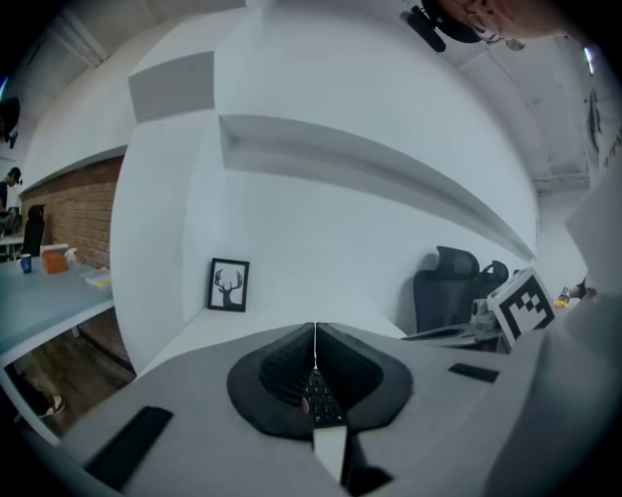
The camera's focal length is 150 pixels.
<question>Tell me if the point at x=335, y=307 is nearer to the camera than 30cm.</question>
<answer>Nope.</answer>
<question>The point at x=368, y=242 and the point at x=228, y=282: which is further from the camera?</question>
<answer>point at x=368, y=242</answer>
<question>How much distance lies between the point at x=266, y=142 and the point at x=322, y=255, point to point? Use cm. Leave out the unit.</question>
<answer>54.9</answer>
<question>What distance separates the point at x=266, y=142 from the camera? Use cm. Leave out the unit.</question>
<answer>56.5</answer>
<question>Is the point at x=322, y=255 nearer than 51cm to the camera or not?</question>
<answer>Nope.</answer>
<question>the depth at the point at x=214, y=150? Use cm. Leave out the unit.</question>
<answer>44.4</answer>
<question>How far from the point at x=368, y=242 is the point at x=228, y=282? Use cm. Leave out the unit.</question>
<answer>62.8</answer>
